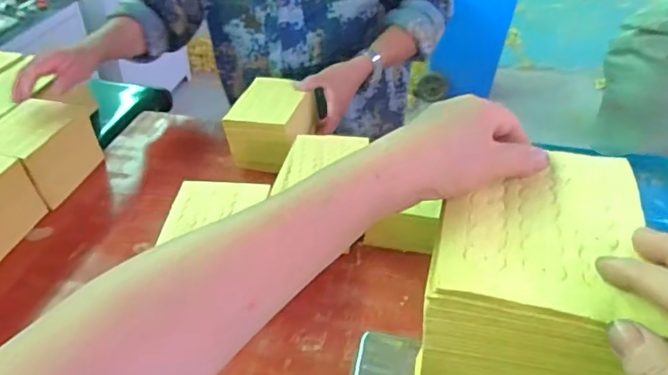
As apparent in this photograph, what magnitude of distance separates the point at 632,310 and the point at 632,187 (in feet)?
0.362

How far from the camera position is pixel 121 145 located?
942 millimetres

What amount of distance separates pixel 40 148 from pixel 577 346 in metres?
0.782

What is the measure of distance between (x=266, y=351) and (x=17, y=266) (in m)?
0.411

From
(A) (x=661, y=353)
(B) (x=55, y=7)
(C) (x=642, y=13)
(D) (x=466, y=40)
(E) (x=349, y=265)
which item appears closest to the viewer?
(A) (x=661, y=353)

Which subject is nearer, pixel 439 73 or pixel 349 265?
pixel 349 265

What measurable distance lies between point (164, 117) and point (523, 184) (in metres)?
0.860

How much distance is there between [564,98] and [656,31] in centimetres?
45.0

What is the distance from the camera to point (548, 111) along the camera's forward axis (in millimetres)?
2577

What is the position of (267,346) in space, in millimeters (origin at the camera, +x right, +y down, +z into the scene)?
(-81, 194, 610)

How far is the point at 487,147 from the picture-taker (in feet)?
1.077

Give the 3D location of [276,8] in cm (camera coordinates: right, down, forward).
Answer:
(-11.2, -34.6, 100.1)

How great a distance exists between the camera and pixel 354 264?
725 mm

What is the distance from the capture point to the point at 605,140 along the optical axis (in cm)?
245.4

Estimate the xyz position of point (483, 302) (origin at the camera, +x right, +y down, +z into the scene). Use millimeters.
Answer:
(79, 61, 271)

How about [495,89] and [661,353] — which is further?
[495,89]

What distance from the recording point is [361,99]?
1109 mm

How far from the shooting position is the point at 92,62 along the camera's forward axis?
0.883 m

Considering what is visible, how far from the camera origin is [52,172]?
2.629 feet

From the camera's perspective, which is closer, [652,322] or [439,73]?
[652,322]

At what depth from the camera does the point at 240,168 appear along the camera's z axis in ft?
2.948

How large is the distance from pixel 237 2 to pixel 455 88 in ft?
6.243

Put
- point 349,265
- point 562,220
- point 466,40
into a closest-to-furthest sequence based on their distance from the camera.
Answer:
point 562,220, point 349,265, point 466,40
